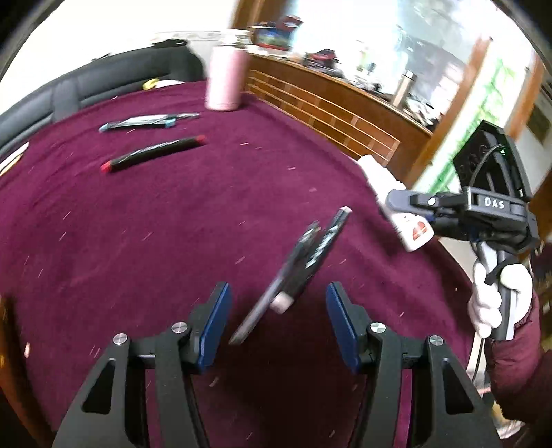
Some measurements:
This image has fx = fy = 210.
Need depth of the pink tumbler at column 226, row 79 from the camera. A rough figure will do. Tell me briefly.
Maybe 0.31 m.
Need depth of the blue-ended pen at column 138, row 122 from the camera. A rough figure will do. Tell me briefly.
Maybe 0.27 m.
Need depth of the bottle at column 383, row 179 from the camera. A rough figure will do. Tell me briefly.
Maybe 0.17 m.
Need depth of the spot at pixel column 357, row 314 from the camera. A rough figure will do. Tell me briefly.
Maybe 0.09 m.
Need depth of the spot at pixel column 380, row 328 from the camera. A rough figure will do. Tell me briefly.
Maybe 0.08 m.
